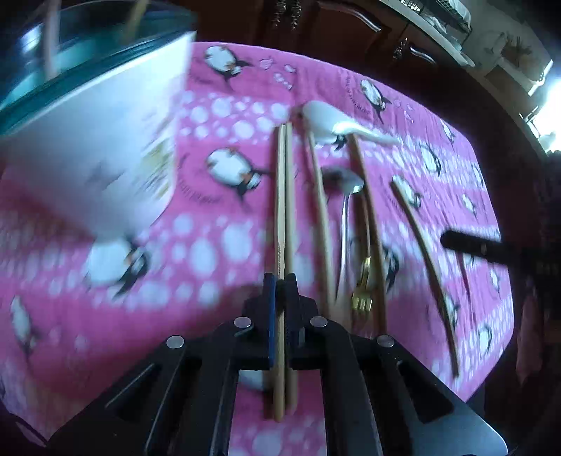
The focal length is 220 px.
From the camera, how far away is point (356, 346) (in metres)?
0.070

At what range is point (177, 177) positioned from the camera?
150 millimetres

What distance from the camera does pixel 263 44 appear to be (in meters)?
0.484

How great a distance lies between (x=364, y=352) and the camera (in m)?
0.066

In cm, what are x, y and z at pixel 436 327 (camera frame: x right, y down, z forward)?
(15.2, 9.3, 14.9)

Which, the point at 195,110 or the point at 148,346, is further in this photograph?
the point at 195,110

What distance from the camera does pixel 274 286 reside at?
11.3cm

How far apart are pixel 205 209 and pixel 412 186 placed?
233 millimetres

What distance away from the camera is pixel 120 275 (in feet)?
0.352

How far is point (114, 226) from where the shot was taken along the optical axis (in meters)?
0.102

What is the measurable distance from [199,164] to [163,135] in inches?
2.97

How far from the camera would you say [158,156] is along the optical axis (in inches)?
3.54

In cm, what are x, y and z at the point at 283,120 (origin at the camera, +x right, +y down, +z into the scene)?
(0.7, -11.2, 20.2)

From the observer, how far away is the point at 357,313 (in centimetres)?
13.9

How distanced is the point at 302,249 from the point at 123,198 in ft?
0.381

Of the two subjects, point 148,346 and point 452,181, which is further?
point 452,181

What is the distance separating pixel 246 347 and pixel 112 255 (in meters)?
0.107

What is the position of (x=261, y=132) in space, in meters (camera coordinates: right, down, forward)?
(-0.015, -0.090, 0.187)

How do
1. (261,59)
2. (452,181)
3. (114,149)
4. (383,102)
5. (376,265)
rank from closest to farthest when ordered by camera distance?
1. (114,149)
2. (376,265)
3. (261,59)
4. (383,102)
5. (452,181)

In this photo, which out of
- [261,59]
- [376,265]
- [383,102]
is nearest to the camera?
[376,265]

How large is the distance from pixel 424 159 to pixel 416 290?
0.682 ft

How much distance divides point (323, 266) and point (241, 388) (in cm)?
9.7

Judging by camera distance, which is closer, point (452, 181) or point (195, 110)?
point (195, 110)
